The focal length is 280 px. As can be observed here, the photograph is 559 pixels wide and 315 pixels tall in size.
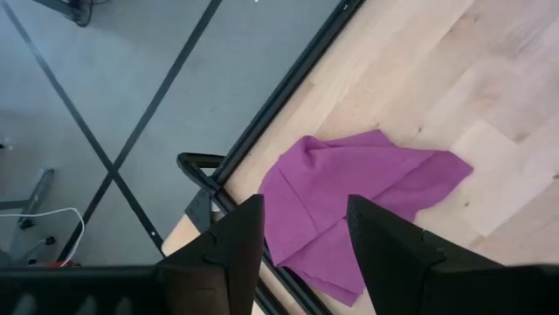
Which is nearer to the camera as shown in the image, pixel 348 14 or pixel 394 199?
pixel 394 199

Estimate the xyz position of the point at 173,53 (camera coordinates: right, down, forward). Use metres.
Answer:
(-0.656, -0.644, 1.701)

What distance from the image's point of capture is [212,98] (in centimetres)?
155.0

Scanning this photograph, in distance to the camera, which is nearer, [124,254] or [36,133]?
[124,254]

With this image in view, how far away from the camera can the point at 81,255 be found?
6.798 feet

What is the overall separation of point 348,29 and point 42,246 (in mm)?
2892

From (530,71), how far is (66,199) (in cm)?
272.7

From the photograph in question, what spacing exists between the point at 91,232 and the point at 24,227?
0.935m

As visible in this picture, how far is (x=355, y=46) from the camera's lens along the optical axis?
38.4 centimetres

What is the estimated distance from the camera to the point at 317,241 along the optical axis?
36.2 centimetres

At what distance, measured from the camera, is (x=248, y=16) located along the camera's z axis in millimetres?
1462

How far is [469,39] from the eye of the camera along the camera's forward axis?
0.327 m

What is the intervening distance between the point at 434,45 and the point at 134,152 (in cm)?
188.4

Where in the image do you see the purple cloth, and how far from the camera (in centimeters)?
(327, 182), 36.2 centimeters

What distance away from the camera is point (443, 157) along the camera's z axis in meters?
0.324

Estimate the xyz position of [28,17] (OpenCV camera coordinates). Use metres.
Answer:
(-2.237, -1.256, 2.476)

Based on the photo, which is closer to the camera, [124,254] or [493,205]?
[493,205]

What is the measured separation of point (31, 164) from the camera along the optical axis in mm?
2430
